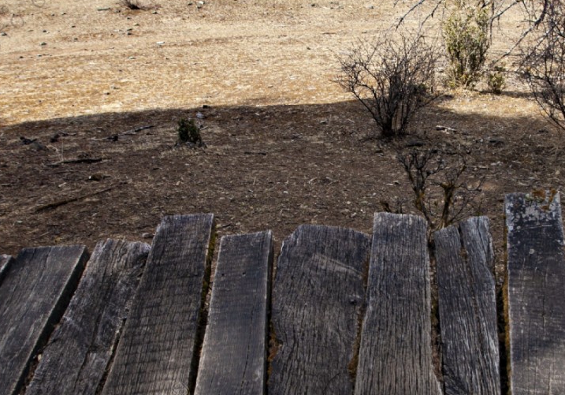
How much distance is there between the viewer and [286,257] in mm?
2055

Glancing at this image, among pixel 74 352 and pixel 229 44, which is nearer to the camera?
pixel 74 352

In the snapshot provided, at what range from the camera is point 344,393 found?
5.49ft

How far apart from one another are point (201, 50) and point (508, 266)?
14.7 ft

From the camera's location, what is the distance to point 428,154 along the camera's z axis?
14.9 ft

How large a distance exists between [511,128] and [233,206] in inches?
71.6

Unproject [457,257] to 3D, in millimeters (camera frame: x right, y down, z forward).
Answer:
(407, 139, 2015)

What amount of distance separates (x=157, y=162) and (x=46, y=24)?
2.78m

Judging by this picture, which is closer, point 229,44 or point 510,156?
point 510,156

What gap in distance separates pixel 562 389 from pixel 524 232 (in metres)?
0.50

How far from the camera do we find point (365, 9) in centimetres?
594

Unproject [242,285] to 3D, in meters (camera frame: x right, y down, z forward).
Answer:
(-0.09, 0.20, 1.98)

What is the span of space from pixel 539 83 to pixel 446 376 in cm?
374

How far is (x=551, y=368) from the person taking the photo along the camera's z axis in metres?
1.70

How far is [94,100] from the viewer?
539 centimetres

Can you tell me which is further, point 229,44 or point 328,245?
point 229,44

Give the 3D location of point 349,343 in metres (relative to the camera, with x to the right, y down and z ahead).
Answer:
(0.14, 0.30, 1.80)

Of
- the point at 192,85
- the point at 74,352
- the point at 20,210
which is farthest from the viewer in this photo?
the point at 192,85

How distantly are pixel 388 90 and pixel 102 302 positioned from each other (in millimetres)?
3081

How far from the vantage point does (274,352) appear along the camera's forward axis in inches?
70.3

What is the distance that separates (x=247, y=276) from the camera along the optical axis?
201 centimetres

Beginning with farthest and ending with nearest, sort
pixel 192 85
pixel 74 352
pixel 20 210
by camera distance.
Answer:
pixel 192 85 > pixel 20 210 > pixel 74 352

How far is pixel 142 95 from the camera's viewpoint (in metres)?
5.43
